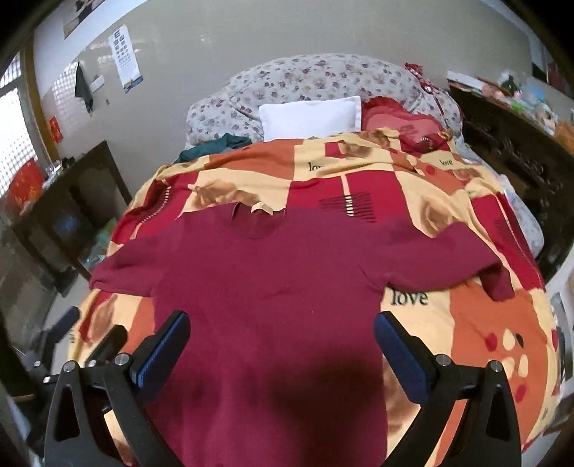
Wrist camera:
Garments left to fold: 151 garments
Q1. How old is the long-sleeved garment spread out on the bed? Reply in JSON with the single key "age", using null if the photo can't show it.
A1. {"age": null}

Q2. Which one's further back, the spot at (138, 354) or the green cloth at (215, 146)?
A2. green cloth at (215, 146)

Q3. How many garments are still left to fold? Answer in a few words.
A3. 151 garments

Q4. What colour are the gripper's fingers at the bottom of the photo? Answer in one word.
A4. Black

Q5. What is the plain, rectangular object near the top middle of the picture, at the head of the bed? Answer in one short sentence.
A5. It is a pillow.

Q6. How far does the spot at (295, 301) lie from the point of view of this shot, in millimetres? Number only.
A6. 304

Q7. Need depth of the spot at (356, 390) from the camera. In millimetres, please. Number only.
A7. 213

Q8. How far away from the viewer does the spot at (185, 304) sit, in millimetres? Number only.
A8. 327

